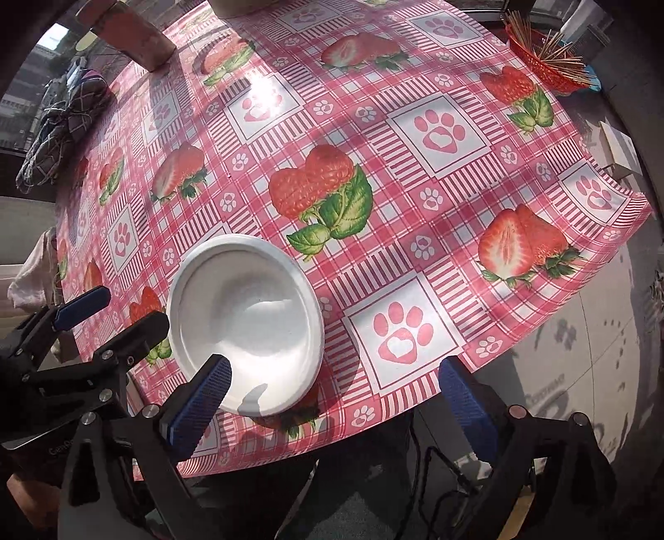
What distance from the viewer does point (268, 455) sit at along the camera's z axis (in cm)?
16.1

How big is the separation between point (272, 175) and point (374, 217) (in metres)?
0.10

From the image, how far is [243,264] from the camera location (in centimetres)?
18.2

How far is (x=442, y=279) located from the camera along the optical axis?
0.18 m

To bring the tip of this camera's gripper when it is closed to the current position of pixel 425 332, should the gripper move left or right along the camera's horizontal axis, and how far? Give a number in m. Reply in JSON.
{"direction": "right", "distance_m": 0.063}

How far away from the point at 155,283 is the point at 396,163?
0.27m

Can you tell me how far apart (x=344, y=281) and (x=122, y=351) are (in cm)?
15.7

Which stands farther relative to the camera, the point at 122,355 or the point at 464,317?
the point at 464,317

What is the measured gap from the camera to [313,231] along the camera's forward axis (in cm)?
19.9

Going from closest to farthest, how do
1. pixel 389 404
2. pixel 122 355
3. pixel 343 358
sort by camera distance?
pixel 122 355 < pixel 389 404 < pixel 343 358

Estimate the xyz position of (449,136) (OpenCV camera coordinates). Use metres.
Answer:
(0.098, -0.124, 0.176)

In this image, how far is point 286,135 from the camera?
199mm

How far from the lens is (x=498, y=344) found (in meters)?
0.13

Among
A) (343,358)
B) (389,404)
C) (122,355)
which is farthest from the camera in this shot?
(343,358)

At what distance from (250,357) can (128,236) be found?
0.730ft

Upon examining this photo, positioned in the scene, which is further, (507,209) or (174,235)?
(174,235)

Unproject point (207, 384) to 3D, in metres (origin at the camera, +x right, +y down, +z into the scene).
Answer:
(-0.051, 0.041, 0.088)

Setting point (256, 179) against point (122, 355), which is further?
point (256, 179)

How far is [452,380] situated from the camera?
93 mm

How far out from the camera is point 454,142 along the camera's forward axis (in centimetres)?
17.5

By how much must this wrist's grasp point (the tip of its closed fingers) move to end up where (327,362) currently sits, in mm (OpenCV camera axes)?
(-6, 26, 64)

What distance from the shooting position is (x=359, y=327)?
0.19 m

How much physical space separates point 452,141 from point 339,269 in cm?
14.7

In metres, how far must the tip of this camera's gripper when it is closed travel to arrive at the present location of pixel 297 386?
0.05

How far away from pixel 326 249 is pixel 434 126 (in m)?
0.14

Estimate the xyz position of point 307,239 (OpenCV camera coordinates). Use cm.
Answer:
(-2.1, -3.4, 20.0)

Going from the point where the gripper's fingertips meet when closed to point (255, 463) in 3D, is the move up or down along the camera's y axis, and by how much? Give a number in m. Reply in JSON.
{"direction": "down", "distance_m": 0.106}
